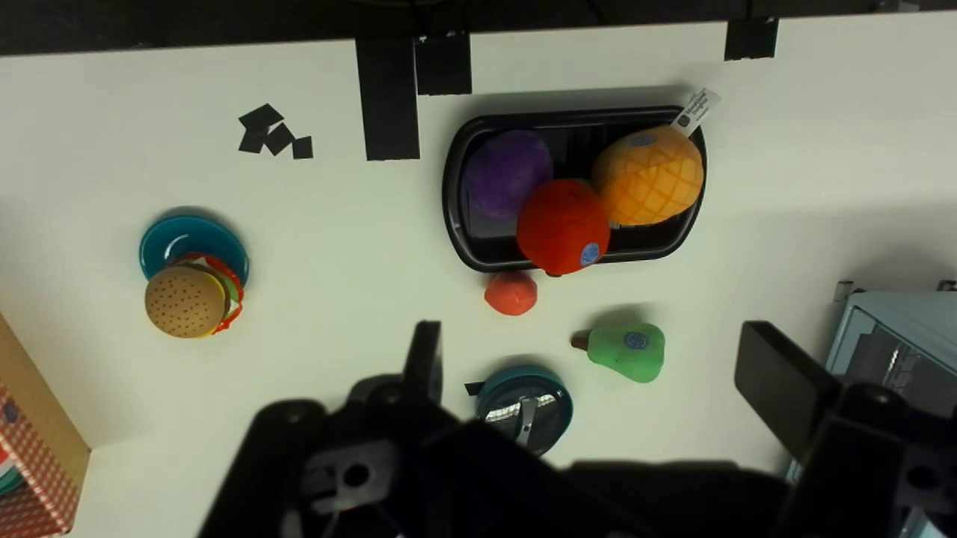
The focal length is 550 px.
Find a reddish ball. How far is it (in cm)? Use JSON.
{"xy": [563, 234], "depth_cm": 45.1}
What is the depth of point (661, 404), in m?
0.688
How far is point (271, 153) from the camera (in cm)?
50.1
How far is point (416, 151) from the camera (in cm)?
51.6
